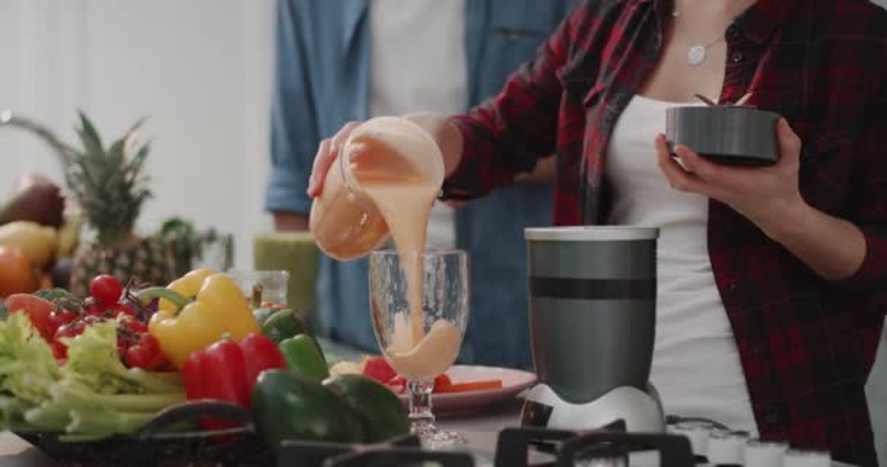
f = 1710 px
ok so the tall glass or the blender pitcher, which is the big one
tall glass
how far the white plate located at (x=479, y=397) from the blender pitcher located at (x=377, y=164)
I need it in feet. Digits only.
0.8
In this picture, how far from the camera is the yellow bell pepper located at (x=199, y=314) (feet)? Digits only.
4.4
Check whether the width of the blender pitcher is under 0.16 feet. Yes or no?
no
